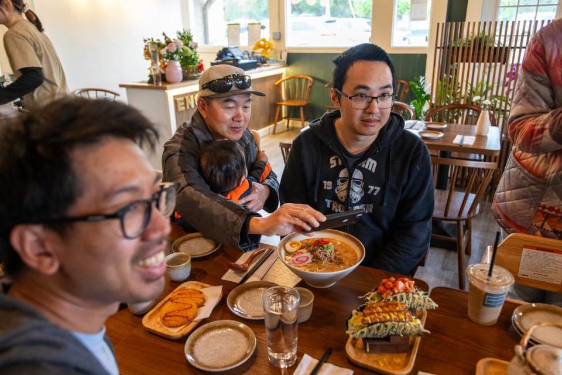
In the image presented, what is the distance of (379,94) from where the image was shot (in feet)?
5.13

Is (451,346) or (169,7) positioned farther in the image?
(169,7)

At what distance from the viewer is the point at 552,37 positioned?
1305 millimetres

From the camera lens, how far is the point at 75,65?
565 centimetres

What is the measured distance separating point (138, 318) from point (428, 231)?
120cm

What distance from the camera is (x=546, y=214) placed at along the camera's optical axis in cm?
139

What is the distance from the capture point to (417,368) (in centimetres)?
93

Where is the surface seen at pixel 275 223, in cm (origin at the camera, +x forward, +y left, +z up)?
(129, 2, -12)

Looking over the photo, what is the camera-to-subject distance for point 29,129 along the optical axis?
0.62 meters

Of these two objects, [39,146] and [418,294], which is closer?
[39,146]

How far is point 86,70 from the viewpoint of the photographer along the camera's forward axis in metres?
5.81

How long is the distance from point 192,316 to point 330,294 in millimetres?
418

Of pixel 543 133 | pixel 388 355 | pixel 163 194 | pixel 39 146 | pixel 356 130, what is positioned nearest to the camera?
pixel 39 146

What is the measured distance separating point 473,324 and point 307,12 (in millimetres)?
6370

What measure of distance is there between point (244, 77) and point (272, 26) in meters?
5.39

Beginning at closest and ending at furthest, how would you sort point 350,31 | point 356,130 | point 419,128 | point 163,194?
1. point 163,194
2. point 356,130
3. point 419,128
4. point 350,31

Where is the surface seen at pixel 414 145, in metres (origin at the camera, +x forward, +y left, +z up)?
(1.64, -0.57, 0.18)

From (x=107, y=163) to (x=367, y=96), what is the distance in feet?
3.83

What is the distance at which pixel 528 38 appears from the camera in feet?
12.5

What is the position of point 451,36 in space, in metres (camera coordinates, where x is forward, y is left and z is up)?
(4.26, -1.87, 1.66)

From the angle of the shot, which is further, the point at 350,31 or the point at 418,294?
the point at 350,31

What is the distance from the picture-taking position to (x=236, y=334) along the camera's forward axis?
104 cm

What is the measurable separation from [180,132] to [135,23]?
5703 millimetres
